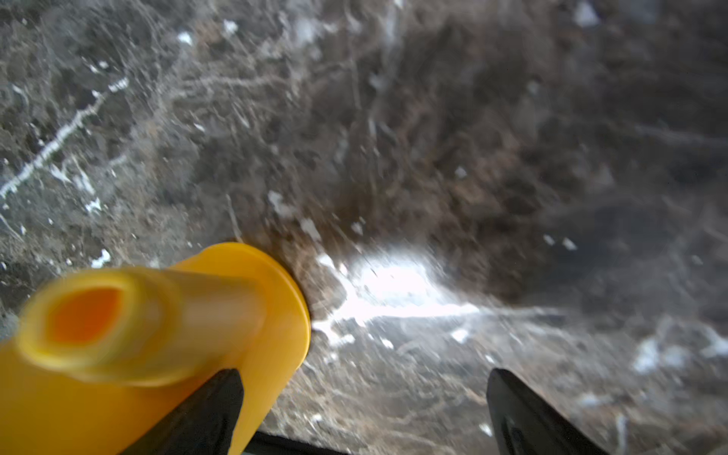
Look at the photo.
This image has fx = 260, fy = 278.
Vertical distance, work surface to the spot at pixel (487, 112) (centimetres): 0.0
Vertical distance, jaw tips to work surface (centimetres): 5.2
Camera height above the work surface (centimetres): 12.5
